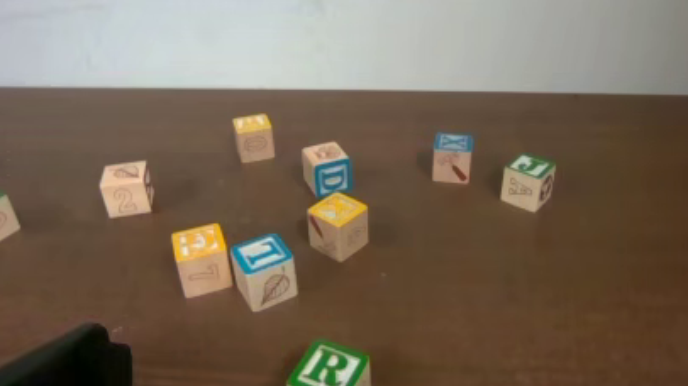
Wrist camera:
If the yellow corner block @ (195, 242) slid sideways at a constant speed, which way, left or right, would get it out of the photo later?
1) left
2) right
2) right
Which side of the frame should the arm head for if it wants to avoid the yellow corner block @ (195, 242): left or right?
1) right
2) left
1) right
